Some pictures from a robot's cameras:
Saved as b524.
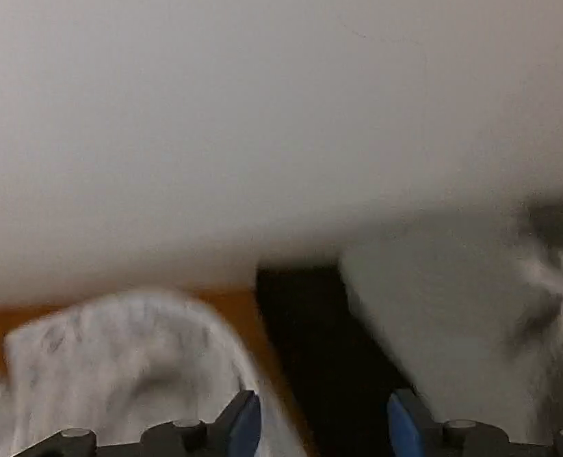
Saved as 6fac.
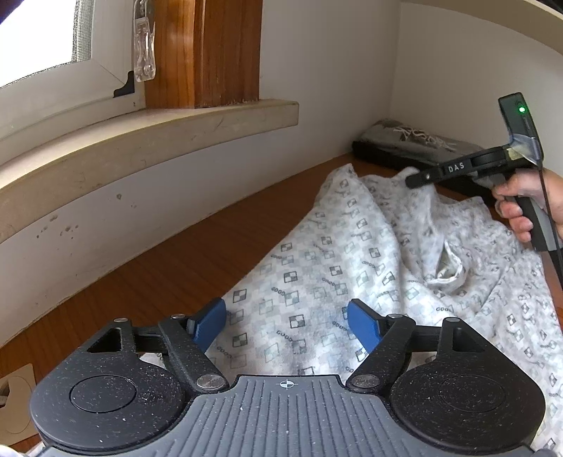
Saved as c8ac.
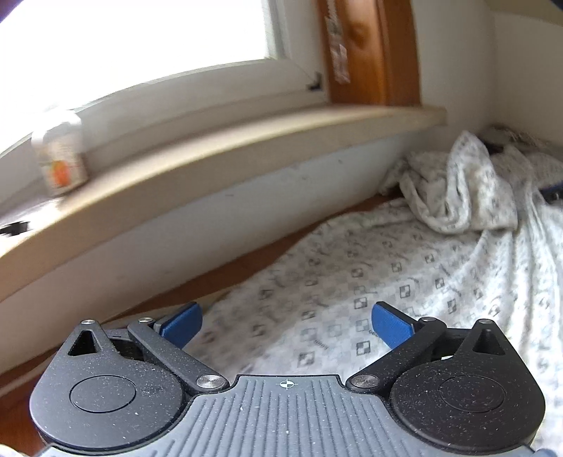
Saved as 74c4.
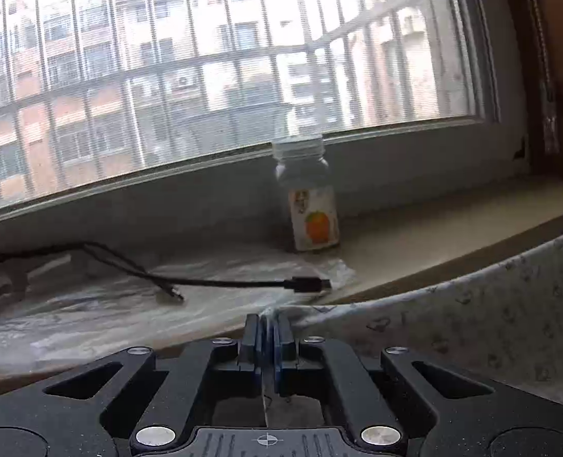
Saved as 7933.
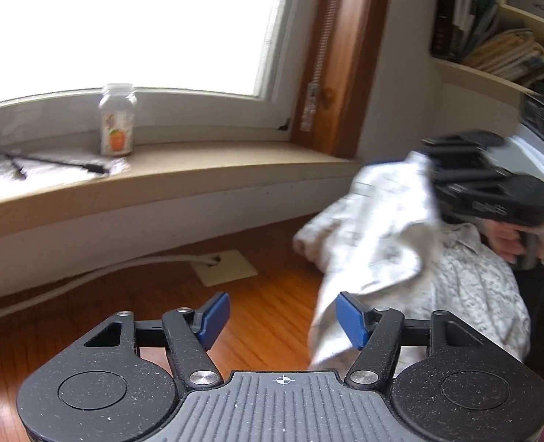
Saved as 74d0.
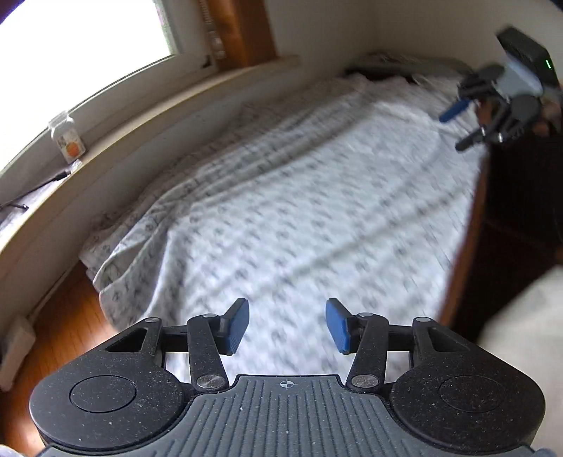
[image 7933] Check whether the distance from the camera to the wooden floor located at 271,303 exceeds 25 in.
No.
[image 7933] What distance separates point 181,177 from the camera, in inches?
Point 181,177 appears at a camera distance of 10.1 in.
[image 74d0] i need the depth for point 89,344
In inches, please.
Along the camera's viewing axis, point 89,344 is 8.0 in out.
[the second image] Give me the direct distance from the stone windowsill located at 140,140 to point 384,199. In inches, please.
The vector from the stone windowsill located at 140,140 to point 384,199 has a length of 9.6 in.
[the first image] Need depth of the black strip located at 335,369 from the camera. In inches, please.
Measured from the camera, the black strip located at 335,369 is 7.8 in away.
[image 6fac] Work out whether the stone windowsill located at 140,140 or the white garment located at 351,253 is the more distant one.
Given the stone windowsill located at 140,140 and the white garment located at 351,253, the farther one from the lens is the white garment.
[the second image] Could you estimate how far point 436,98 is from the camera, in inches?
The estimated depth of point 436,98 from the camera is 22.4 in.
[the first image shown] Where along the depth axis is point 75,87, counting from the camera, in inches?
Measured from the camera, point 75,87 is 8.4 in away.
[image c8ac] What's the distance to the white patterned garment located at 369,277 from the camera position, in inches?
Seen from the camera, the white patterned garment located at 369,277 lies at a depth of 7.9 in.
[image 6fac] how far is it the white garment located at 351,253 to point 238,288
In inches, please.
The direct distance between the white garment located at 351,253 and point 238,288 works out to 3.5 in.
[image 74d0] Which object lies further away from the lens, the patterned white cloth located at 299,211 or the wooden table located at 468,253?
Checking the patterned white cloth located at 299,211 against the wooden table located at 468,253, the farther from the camera turns out to be the patterned white cloth.
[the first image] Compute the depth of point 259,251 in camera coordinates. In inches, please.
Relative to the camera, point 259,251 sits at a depth of 11.0 in.
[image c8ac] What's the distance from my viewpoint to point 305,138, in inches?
Relative to the camera, point 305,138 sits at a depth of 7.6 in.
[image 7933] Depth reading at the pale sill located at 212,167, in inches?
The estimated depth of the pale sill located at 212,167 from the camera is 11.0 in.
